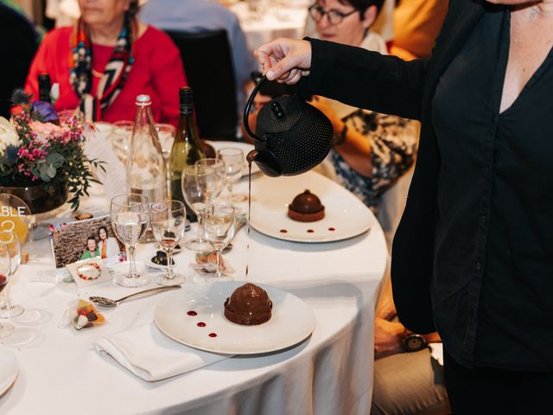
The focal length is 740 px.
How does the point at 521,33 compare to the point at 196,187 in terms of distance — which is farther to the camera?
the point at 196,187

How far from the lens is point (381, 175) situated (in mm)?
2848

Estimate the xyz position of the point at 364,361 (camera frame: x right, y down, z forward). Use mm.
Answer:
(200, 352, 1678)

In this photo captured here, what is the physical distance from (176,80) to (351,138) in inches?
32.3

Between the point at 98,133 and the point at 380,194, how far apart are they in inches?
55.8

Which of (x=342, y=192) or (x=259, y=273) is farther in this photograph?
(x=342, y=192)

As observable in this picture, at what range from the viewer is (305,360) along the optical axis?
56.0 inches

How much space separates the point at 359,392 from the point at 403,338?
416 millimetres

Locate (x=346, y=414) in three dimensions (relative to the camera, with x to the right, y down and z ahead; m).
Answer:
(0.16, 0.47, 1.68)

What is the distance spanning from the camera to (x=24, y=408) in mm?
1227

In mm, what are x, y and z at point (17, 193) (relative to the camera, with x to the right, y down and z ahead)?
(-620, -34, 1763)

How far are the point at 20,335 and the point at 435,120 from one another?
2.97 feet

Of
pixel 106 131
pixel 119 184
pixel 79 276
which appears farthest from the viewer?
pixel 106 131

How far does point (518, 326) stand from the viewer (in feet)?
4.54

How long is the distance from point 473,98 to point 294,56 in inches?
18.1

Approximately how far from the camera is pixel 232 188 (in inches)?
84.4

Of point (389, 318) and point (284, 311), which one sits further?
point (389, 318)

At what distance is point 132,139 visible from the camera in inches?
78.2

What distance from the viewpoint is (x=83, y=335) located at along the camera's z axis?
1449 millimetres

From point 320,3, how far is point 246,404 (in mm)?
1854

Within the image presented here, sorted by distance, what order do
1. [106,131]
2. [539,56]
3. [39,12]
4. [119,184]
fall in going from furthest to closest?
[39,12] → [106,131] → [119,184] → [539,56]

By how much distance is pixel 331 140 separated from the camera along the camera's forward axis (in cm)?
162

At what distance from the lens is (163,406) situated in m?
1.25
